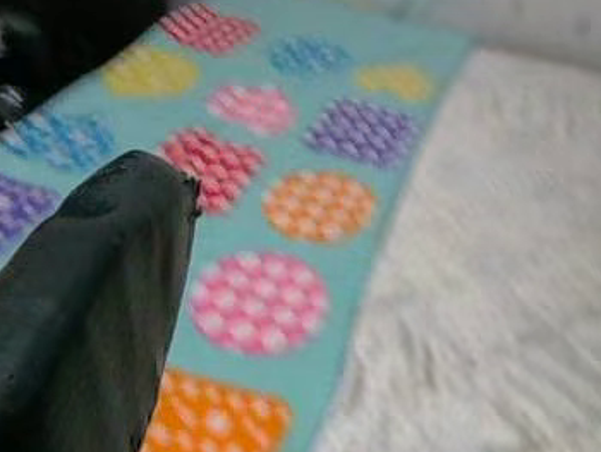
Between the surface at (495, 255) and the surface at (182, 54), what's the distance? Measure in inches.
~22.1 inches
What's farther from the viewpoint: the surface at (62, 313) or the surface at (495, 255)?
the surface at (495, 255)
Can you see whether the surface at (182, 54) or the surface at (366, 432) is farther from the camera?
the surface at (182, 54)
